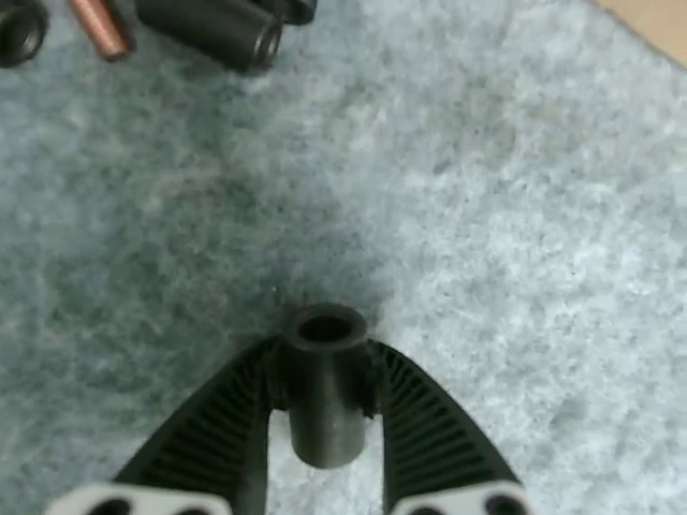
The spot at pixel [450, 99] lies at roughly 140 mm from the camera.
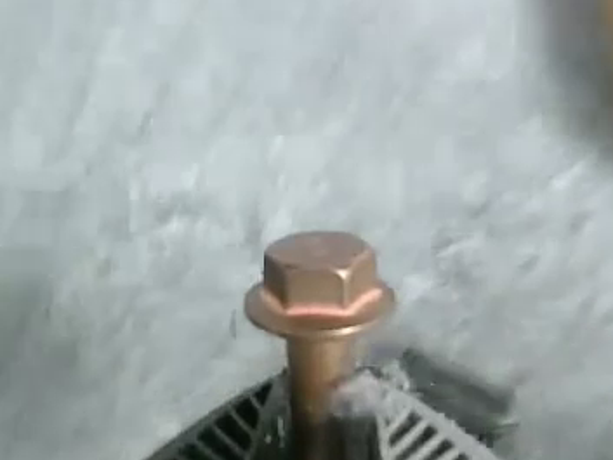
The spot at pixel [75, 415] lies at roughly 225 mm from the camera.
